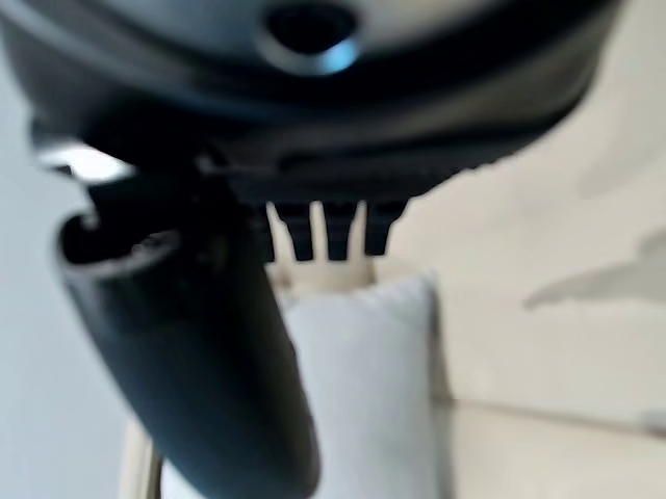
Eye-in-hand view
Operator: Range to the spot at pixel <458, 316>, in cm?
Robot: 40.4
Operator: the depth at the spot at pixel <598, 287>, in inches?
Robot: 10.3
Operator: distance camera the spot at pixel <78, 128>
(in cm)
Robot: 5.3
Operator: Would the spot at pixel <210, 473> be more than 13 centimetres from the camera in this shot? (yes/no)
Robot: no
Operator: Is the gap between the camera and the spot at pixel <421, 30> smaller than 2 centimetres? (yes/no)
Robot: no
